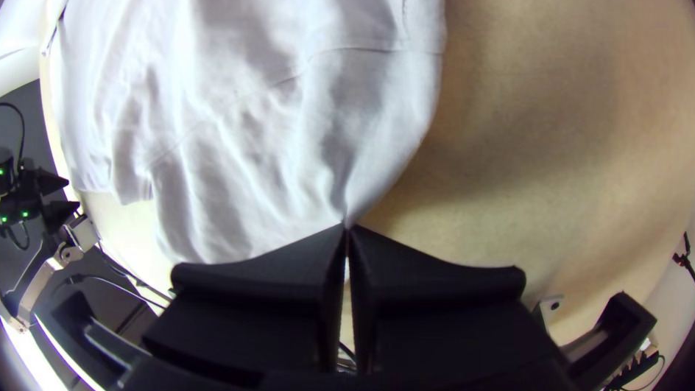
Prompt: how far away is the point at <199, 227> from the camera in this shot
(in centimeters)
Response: 14.9 cm

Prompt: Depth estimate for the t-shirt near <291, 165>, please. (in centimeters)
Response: 11.2 cm

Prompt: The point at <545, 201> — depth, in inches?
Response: 3.8 in

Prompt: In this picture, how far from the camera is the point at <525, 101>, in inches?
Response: 3.1 in

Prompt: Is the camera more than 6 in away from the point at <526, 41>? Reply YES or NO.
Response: NO

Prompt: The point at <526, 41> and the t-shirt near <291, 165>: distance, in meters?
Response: 0.115 m

